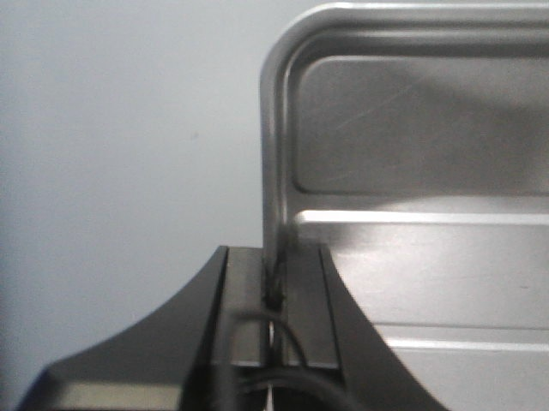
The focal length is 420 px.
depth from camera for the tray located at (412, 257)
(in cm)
14.4 centimetres
